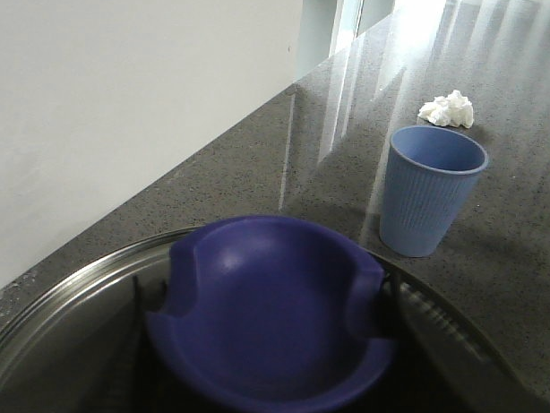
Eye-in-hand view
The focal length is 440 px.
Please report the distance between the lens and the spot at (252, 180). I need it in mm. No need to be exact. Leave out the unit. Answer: 501
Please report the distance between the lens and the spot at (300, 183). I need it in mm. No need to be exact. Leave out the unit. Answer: 510
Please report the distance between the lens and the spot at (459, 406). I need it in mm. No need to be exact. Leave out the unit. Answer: 86
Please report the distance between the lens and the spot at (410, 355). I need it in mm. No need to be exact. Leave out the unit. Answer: 101
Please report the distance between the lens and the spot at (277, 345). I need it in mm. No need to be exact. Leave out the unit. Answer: 117
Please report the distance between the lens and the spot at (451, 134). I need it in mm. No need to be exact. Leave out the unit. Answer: 405
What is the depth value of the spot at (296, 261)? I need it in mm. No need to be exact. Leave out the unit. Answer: 134
